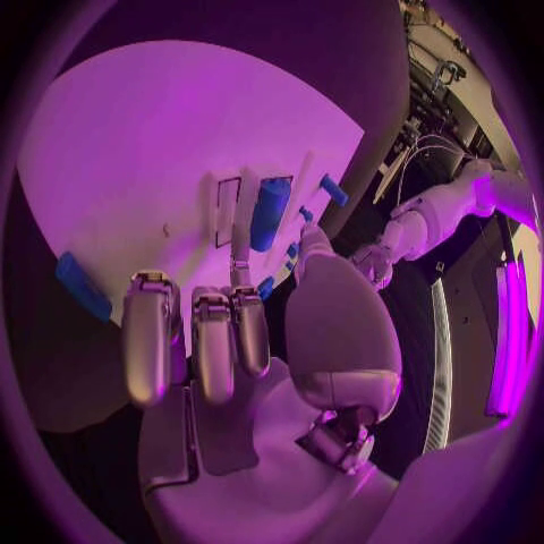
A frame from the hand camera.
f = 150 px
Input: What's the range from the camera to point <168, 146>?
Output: 6.5 centimetres.
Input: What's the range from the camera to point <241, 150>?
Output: 10.1 centimetres.
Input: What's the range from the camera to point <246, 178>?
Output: 10.6 centimetres.
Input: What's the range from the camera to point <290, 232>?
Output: 25.3 centimetres.
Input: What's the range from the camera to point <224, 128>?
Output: 8.1 centimetres.
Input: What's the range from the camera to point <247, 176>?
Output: 10.6 centimetres.
